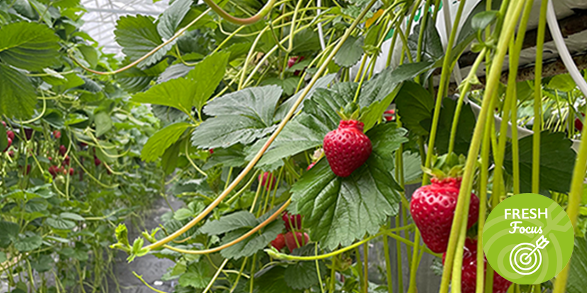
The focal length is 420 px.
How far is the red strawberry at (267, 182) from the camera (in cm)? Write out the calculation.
Edges: (267, 171), (267, 190)
Real span ≈ 3.0 cm
Apparent span = 190 − 171 = 19 px
Depth = focal length × real span / apparent span = 420 × 3.0 / 19 = 66.3 cm
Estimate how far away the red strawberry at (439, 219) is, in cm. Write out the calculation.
Edges: (423, 242), (476, 195)
Real span ≈ 3.3 cm
Apparent span = √((476 − 423)² + (242 − 195)²) = 71 px
Depth = focal length × real span / apparent span = 420 × 3.3 / 71 = 19.5 cm
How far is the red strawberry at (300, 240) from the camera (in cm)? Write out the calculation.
Edges: (284, 238), (309, 238)
Real span ≈ 3.9 cm
Apparent span = 309 − 284 = 25 px
Depth = focal length × real span / apparent span = 420 × 3.9 / 25 = 65.5 cm
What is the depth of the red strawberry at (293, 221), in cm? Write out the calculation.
Edges: (282, 219), (301, 219)
Real span ≈ 3.0 cm
Apparent span = 301 − 282 = 19 px
Depth = focal length × real span / apparent span = 420 × 3.0 / 19 = 66.3 cm
